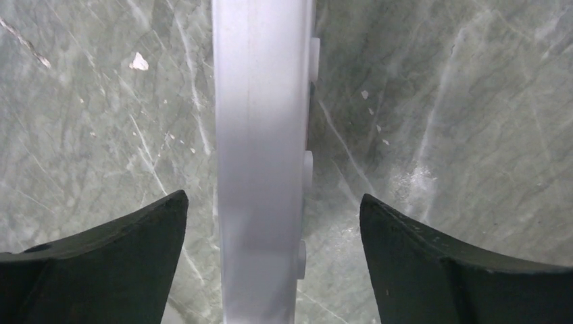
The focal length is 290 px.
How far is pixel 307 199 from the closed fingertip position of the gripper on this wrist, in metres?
0.041

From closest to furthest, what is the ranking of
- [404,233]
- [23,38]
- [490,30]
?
[404,233] < [490,30] < [23,38]

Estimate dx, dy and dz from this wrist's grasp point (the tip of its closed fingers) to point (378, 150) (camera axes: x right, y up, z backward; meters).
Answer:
(0.060, 0.025, -0.018)

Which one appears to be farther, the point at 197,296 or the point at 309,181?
the point at 197,296

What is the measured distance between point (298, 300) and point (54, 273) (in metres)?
0.177

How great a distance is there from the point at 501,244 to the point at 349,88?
0.424 feet

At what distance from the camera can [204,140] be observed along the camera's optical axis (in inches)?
7.31

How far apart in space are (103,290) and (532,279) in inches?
3.79

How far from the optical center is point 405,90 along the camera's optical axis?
156 mm

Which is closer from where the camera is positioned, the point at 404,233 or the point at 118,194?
the point at 404,233

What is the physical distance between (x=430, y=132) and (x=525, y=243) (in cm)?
8.8

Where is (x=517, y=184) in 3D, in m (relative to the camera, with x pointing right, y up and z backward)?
(0.129, -0.012, -0.160)

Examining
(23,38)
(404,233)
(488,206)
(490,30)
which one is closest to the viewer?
(404,233)

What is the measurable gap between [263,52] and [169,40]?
4.37 inches

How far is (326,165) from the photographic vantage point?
17.6 cm

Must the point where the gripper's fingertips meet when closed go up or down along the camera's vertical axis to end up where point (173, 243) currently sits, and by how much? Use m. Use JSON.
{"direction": "down", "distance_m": 0.018}

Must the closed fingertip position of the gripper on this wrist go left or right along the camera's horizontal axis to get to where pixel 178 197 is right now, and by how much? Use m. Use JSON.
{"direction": "left", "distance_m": 0.043}

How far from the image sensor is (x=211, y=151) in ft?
0.614

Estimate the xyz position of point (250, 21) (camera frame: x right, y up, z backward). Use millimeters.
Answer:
(-10, 41, -85)

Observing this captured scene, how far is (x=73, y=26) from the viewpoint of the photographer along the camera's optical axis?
7.02 inches

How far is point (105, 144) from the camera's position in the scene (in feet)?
0.657

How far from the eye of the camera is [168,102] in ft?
0.598

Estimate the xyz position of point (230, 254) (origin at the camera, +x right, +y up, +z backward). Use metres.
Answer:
(-0.021, -0.034, -0.111)

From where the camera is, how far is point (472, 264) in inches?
2.49

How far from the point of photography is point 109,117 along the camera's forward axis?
0.193 metres

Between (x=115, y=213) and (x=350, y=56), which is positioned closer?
(x=350, y=56)

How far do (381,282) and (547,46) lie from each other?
13.7 centimetres
